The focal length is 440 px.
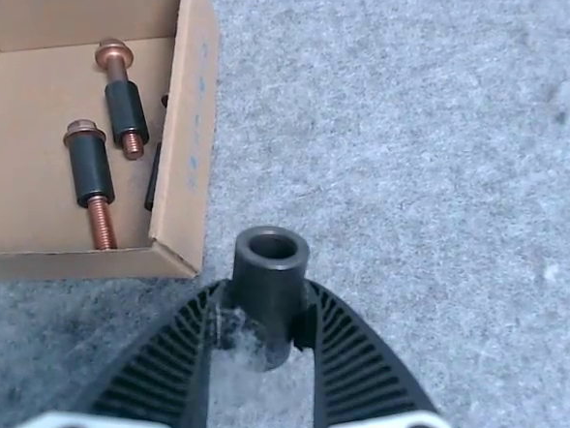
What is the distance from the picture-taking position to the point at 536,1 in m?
0.246

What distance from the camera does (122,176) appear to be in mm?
233

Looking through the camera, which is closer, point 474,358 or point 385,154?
point 474,358

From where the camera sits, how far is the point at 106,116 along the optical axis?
0.249 metres

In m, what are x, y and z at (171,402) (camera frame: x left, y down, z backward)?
(0.021, 0.035, -0.083)

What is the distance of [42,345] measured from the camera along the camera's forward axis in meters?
0.207

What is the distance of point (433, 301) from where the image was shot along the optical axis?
193mm

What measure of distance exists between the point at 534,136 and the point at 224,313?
185 millimetres

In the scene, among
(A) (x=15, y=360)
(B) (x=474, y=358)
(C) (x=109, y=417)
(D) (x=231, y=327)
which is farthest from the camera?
(A) (x=15, y=360)

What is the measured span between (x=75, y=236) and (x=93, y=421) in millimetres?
170

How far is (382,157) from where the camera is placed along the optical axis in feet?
0.726

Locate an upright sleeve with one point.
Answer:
(271, 256)

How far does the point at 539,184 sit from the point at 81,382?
230 mm

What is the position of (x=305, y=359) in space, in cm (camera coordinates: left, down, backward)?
(-0.9, 6.3, -19.0)

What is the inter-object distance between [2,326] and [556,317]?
0.253 meters

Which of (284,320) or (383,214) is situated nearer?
(284,320)

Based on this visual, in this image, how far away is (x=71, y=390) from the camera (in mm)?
197

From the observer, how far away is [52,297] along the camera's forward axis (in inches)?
8.45
